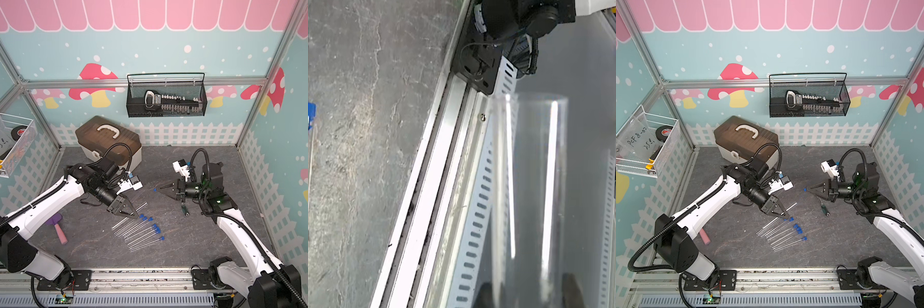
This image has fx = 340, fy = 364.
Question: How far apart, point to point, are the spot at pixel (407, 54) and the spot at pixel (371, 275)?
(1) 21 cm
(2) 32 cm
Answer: (1)

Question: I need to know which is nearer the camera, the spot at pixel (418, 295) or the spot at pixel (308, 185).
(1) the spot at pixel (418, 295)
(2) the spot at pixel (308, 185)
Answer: (2)

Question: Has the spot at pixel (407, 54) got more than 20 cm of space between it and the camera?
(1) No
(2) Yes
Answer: (2)

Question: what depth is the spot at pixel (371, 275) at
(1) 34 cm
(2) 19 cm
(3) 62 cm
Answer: (1)

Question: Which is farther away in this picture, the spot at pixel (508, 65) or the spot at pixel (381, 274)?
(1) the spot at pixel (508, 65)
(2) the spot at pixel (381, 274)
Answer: (1)

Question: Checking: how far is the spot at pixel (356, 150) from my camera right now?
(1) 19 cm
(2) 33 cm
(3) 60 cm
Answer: (2)

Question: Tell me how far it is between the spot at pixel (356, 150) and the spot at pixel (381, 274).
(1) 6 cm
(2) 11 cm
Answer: (2)

